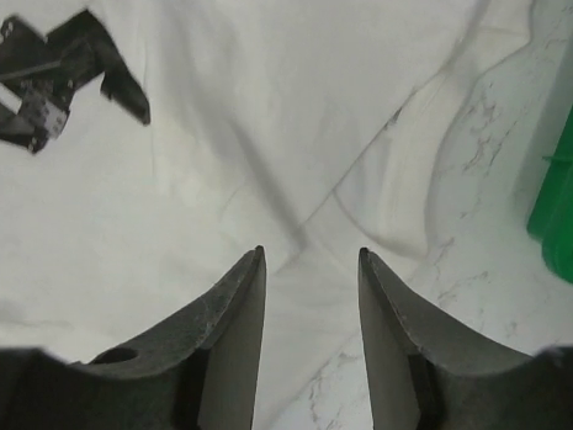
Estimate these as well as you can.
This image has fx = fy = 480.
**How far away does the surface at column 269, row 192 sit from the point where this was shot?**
About 29.7 cm.

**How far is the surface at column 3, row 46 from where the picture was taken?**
About 28.8 cm.

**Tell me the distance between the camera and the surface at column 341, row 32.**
About 28.1 cm.

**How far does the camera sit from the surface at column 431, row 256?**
About 30.1 cm.

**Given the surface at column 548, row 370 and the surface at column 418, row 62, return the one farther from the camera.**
The surface at column 418, row 62.

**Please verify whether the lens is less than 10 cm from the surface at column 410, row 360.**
Yes.

